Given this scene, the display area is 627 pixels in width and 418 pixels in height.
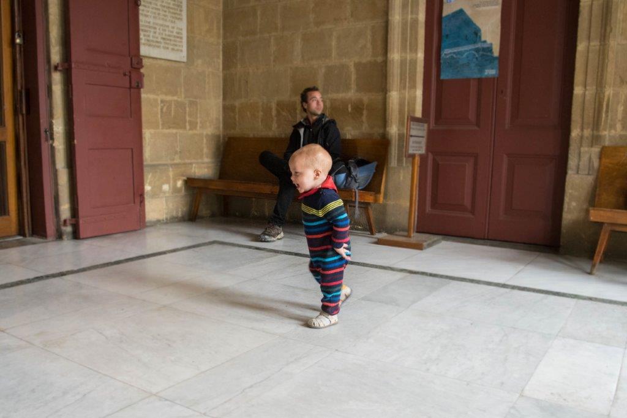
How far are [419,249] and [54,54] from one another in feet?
10.7

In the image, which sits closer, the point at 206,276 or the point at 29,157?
the point at 206,276

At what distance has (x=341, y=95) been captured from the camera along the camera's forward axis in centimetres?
524

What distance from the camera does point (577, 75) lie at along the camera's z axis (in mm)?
4105

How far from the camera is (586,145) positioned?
4098 millimetres

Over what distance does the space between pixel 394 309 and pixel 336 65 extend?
3.06m

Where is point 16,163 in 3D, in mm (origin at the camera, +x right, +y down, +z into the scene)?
(-2462, -373, 4586)

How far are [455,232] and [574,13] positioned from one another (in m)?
1.96

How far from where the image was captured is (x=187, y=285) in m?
3.27

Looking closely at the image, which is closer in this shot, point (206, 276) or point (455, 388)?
point (455, 388)

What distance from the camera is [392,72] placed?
4.86 m

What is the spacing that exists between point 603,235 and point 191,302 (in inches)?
104

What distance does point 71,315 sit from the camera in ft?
8.89

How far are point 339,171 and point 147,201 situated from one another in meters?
1.96

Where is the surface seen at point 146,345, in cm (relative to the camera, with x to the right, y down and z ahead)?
(-71, 58, 233)

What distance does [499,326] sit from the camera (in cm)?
260

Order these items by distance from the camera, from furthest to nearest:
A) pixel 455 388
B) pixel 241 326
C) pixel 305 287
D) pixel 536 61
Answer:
pixel 536 61, pixel 305 287, pixel 241 326, pixel 455 388

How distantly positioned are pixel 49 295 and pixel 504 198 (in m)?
3.47

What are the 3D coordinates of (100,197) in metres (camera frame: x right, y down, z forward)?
(-1.80, -0.10, 4.68)

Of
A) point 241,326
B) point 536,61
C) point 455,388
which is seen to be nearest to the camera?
point 455,388

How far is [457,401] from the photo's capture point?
186 centimetres

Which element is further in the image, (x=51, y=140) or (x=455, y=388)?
(x=51, y=140)

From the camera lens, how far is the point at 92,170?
460 cm
